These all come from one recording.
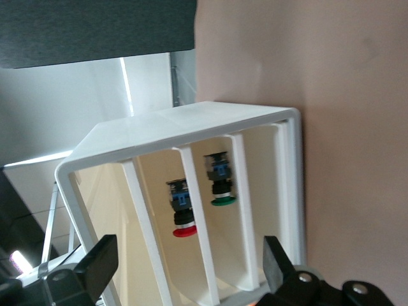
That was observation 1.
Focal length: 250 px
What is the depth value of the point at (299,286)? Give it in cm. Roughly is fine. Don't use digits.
Ten centimetres.

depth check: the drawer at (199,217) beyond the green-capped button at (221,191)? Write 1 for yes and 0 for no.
0

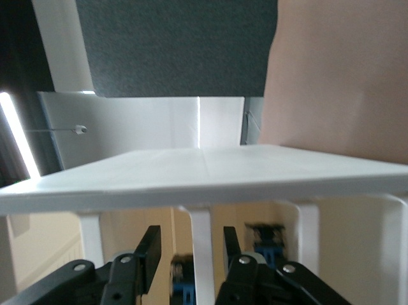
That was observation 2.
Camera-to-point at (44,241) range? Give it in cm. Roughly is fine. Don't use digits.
Nineteen centimetres.

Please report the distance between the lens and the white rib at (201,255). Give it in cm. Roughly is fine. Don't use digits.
Fifteen centimetres.

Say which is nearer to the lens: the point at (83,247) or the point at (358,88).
The point at (83,247).

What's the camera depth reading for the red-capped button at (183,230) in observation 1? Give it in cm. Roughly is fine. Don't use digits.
Thirty-four centimetres.

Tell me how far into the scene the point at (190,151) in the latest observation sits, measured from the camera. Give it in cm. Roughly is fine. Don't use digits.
Thirty-eight centimetres.

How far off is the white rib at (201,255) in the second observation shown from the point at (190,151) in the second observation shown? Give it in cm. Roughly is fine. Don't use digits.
Twenty-four centimetres.

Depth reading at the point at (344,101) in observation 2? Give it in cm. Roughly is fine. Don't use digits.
Twenty-seven centimetres.

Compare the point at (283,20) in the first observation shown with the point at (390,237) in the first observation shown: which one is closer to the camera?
The point at (390,237) in the first observation shown.

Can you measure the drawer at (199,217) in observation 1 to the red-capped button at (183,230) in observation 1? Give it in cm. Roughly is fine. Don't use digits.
Five centimetres.

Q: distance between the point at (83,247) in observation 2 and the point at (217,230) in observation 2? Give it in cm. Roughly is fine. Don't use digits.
Eleven centimetres.

